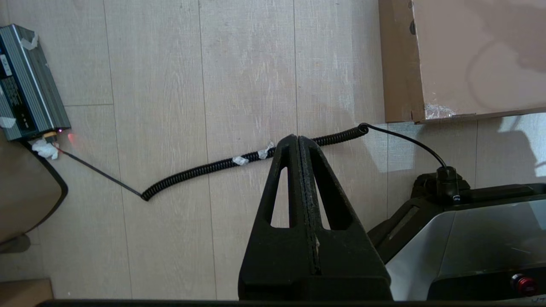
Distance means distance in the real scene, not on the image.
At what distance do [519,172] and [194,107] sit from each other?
76.9 cm

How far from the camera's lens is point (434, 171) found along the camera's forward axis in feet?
2.102

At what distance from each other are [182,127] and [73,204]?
0.323 metres

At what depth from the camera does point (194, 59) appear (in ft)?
2.030

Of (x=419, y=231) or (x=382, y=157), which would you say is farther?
(x=382, y=157)

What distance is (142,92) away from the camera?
0.624 meters

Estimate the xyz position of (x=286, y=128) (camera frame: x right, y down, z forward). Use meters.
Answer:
(0.034, -0.068, 0.635)

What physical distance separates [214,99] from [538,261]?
0.626 meters

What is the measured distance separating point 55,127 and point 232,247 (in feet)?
1.532

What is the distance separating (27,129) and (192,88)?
1.159 feet

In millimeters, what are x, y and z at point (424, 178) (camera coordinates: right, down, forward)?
(336, 45, 609)

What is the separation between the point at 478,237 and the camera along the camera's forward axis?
38.5cm

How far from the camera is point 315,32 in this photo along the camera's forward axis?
0.616 metres

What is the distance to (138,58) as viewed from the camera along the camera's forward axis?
2.020 feet

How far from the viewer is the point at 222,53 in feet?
2.028

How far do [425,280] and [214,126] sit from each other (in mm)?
492

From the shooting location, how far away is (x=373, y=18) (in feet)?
2.005

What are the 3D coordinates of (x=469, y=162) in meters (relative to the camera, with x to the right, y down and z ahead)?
(0.459, 0.010, 0.639)

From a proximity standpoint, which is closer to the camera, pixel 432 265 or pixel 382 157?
pixel 432 265

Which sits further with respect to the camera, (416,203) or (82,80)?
(82,80)

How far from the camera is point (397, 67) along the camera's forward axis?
542 mm
